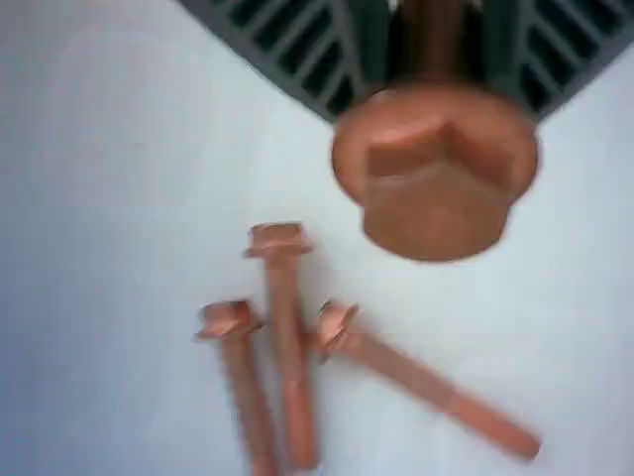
Q: In the actual world, the surface at (321, 452) is how far from the surface at (69, 141)?
A: In the real scene, the surface at (321, 452) and the surface at (69, 141) are separated by 24.5 centimeters, point to point.
Q: How far is the surface at (318, 235) from me, looking through this camera?
A: From the lens, the surface at (318, 235) is about 28.1 centimeters away.
Q: What's the depth of the surface at (150, 92) in this frame?
A: The range from the camera to the surface at (150, 92) is 27.0 centimeters.
Q: Please report the distance between the lens and the surface at (219, 210).
A: The surface at (219, 210) sits 27.7 centimeters from the camera.
Q: At what distance from the camera does the surface at (148, 422) appear?
A: From where the picture was taken, the surface at (148, 422) is about 27.9 centimeters away.
Q: How far into the scene is the surface at (69, 141), counting from the camera?
A: The surface at (69, 141) has a depth from the camera of 26.7 centimeters.
Q: From the viewpoint of this shot, is the surface at (321, 452) under 20 centimeters away? (yes/no)
A: No.
Q: If I drew a straight line from the surface at (219, 210) to the surface at (318, 235), how long would it be?
A: The surface at (318, 235) lies at a distance from the surface at (219, 210) of about 6.3 centimeters.
